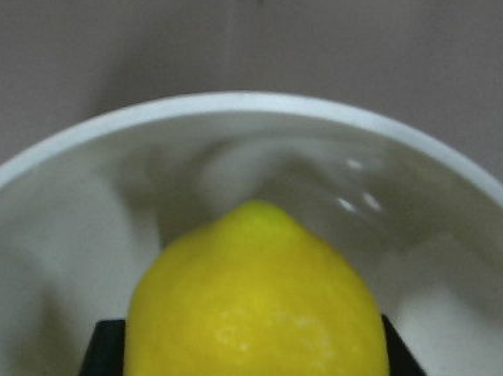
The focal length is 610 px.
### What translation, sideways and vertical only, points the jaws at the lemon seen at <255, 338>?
right 0.1 centimeters and up 2.0 centimeters

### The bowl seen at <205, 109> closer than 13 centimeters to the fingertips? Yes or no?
yes

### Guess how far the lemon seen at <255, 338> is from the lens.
~12.2 centimeters

